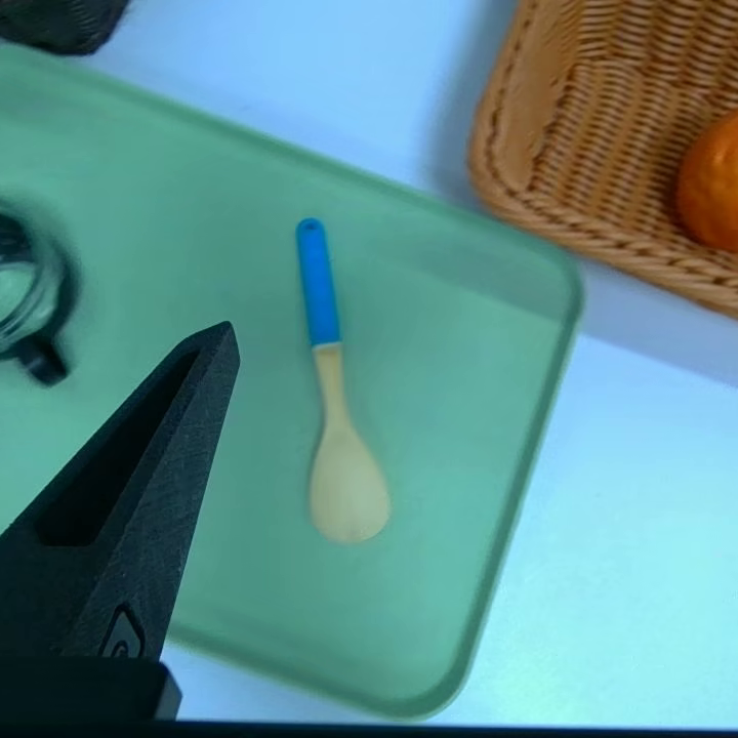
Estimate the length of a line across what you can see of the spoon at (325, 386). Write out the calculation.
True size ≈ 17.1 cm
Opposite edges: (296, 237), (357, 543)
Size in the image = √((357 - 296)² + (543 - 237)²) = 312 px
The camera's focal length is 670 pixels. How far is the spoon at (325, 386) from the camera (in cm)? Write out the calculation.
Distance = focal length × true size / size in the image = 670 × 17.1 / 312 = 36.7 cm
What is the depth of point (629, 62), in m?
0.41
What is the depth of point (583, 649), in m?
0.34
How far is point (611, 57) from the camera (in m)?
0.41
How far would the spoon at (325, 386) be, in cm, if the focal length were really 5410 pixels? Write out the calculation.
Distance = focal length × true size / size in the image = 5410 × 17.1 / 312 = 296.5 cm
